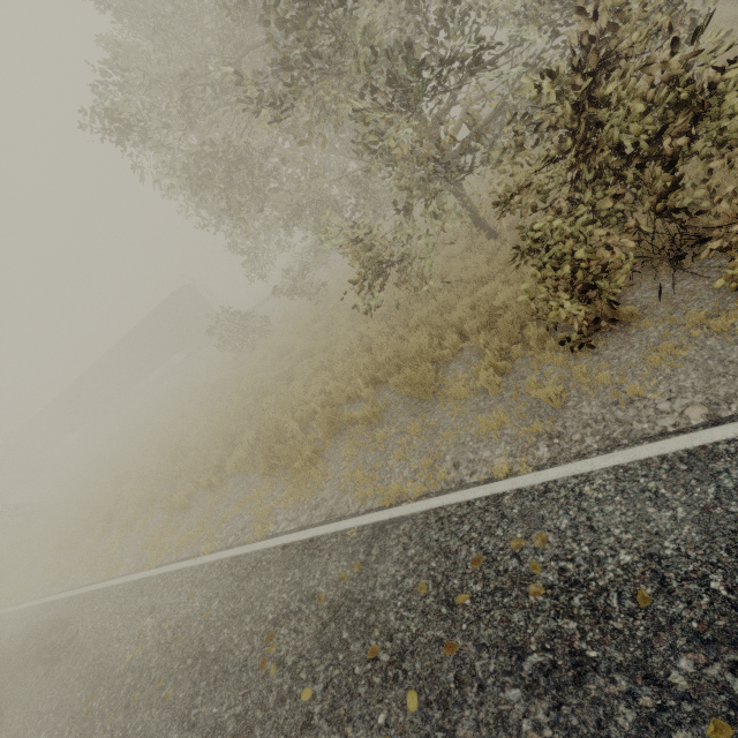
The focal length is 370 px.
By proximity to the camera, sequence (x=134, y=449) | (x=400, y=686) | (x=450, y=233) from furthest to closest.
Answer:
1. (x=134, y=449)
2. (x=450, y=233)
3. (x=400, y=686)

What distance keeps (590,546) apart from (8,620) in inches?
664

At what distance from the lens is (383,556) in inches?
179

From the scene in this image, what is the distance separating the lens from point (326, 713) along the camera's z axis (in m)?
3.53

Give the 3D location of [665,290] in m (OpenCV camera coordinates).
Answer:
(4.21, -1.12, 5.23)

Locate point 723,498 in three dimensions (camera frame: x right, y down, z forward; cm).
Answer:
(282, 103, 294)

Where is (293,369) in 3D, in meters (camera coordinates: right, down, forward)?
(-2.55, 0.02, 12.44)

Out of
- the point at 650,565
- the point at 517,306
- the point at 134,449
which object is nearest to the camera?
the point at 650,565

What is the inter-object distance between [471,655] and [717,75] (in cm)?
600

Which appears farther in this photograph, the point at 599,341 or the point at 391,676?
the point at 599,341

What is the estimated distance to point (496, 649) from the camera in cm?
308

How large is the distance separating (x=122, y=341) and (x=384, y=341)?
1261 inches

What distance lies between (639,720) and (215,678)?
4.68 m

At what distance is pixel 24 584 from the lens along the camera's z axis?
45.5ft

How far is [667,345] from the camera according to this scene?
14.4 feet

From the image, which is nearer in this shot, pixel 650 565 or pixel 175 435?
pixel 650 565

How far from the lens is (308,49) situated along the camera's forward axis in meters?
5.57

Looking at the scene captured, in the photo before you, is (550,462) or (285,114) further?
(285,114)

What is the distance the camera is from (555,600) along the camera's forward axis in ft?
10.2

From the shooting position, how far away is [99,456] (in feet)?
81.2

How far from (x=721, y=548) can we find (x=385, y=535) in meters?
3.27

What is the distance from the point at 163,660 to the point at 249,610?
1.73 meters

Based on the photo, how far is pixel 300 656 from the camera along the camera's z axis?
4.18 metres
